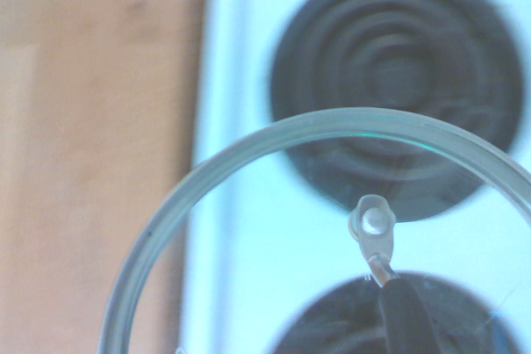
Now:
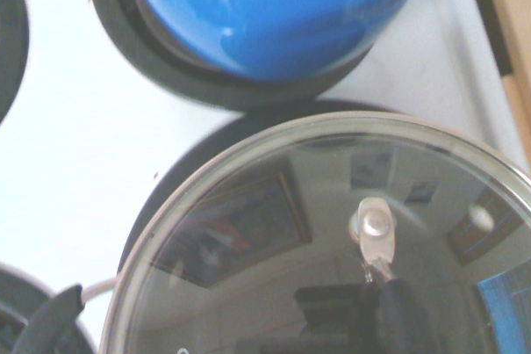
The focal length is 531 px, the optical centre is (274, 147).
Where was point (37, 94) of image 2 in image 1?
[529, 152]
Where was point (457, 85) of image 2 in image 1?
out of view
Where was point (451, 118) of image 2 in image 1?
out of view
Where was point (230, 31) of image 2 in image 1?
out of view
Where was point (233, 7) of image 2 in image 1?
out of view
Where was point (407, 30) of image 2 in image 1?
out of view
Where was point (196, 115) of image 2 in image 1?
out of view
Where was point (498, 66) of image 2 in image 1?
out of view
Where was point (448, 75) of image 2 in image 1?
out of view
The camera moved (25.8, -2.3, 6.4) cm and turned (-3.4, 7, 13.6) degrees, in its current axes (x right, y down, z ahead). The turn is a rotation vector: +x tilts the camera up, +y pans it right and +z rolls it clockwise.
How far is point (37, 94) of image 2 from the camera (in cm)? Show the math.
Match in image 1: (529, 152)
Lens distortion: small
With the camera's turn undone = (529, 152) rotated by (3.4, -7, -13.6) degrees = (445, 71)
Disparity in x = 445 - 37 = 408 px
Pixels from centre = 445 - 274 = 171 px
Depth = (focal length * move right - pixels from centre * move ahead) / disparity = (531 * 25.8 - 171 * 6.4) / 408 = (13699.8 - 1094.4) / 408 = 12605.4 / 408 = 30.9 cm
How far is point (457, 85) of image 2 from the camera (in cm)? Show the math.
Match in image 1: out of view, so can't triangulate
Depth ~ 33.5 cm
